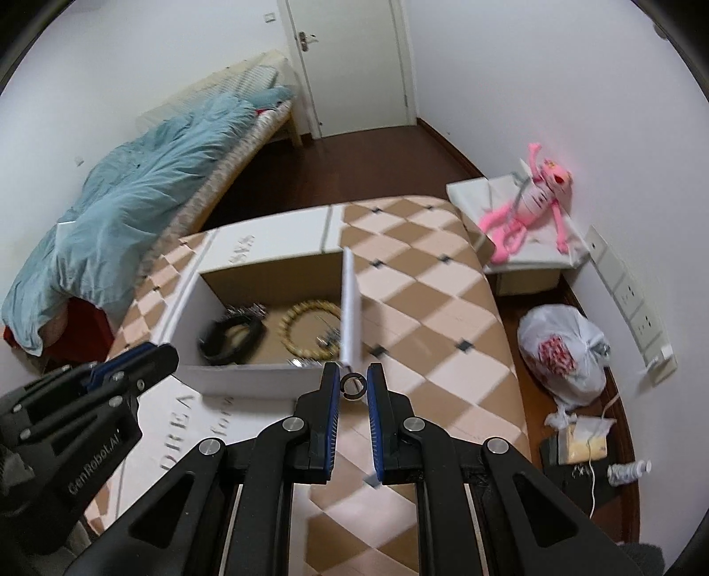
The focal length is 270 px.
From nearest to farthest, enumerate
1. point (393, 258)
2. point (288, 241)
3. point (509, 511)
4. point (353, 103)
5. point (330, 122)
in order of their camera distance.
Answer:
1. point (509, 511)
2. point (393, 258)
3. point (288, 241)
4. point (353, 103)
5. point (330, 122)

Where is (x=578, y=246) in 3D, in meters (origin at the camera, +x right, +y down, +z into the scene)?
(0.638, -0.157, 0.562)

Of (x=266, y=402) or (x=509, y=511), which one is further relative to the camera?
(x=266, y=402)

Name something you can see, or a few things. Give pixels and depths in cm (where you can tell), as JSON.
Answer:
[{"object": "wooden bead bracelet", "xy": [310, 328]}, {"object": "white open box", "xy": [266, 381], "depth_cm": 20.7}, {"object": "plastic bag", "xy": [563, 350], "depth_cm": 45.5}, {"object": "checkered table", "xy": [421, 284], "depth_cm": 30.3}, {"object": "small dark ring", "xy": [353, 384]}, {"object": "pink plush toy", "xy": [532, 204], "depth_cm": 63.6}]

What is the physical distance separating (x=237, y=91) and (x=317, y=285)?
228.2 cm

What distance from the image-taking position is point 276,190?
1546mm

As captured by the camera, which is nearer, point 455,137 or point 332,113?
point 455,137

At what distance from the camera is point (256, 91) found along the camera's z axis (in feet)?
5.173

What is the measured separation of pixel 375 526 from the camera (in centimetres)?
15.8

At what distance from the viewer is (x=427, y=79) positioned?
1427mm

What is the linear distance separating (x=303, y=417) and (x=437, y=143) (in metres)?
2.111

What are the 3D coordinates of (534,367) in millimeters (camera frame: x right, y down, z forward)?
(450, 161, 552)

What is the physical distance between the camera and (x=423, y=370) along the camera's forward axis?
239 millimetres

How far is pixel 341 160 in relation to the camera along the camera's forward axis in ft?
5.516

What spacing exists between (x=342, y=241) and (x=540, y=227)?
67.5 centimetres

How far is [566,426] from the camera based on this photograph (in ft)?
1.525

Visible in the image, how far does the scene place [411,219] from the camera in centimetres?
38.3

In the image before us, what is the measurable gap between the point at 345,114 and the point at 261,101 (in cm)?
86.4
